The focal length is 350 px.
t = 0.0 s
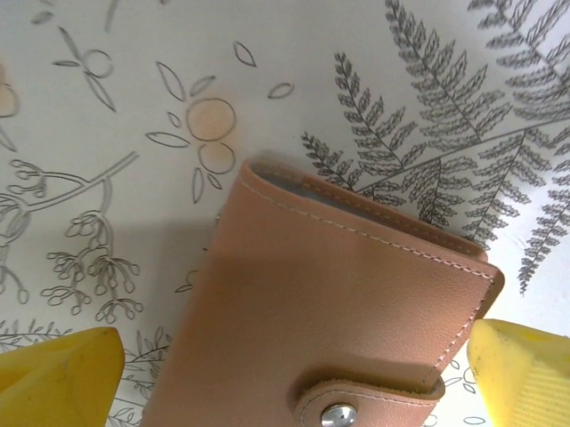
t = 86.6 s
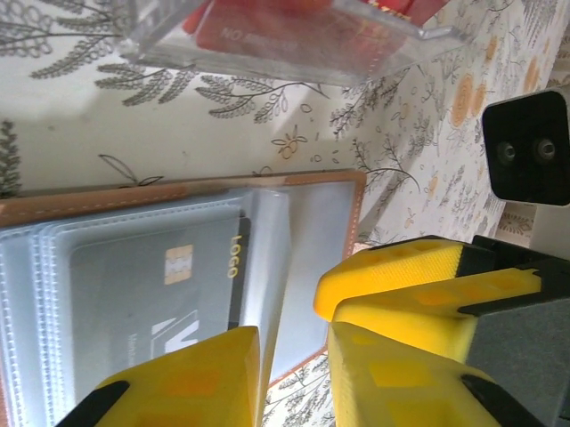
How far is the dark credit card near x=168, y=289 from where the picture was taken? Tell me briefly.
I'd estimate 9.8 centimeters.

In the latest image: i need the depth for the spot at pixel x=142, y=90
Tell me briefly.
Close to 8.8 centimeters.

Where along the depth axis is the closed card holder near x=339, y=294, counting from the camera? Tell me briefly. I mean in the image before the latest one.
I'd estimate 8.3 centimeters.

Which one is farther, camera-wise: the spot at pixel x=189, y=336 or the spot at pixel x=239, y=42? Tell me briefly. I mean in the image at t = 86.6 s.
The spot at pixel x=189, y=336 is the more distant one.

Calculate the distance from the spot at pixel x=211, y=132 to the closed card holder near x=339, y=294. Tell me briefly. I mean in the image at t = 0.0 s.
My estimate is 5.3 centimeters.

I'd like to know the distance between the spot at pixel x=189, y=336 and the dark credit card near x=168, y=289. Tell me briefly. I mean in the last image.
That's roughly 2.1 centimeters.

